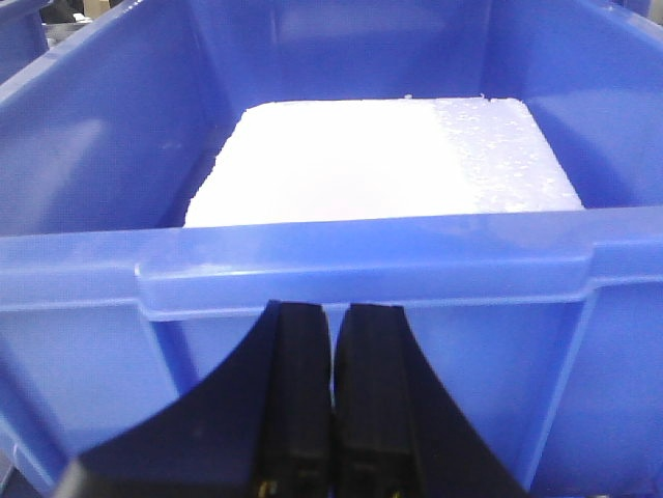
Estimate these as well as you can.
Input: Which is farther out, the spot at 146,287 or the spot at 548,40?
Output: The spot at 548,40.
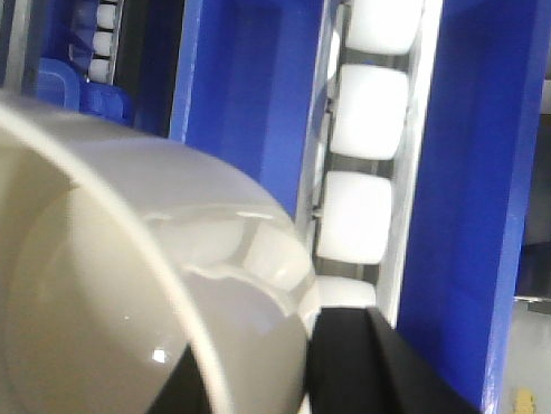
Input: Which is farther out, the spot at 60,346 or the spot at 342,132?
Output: The spot at 342,132.
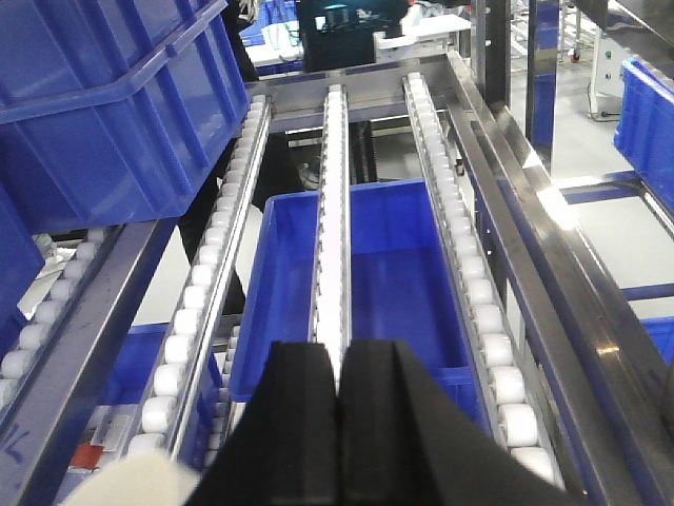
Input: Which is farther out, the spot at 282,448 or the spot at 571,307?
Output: The spot at 571,307.
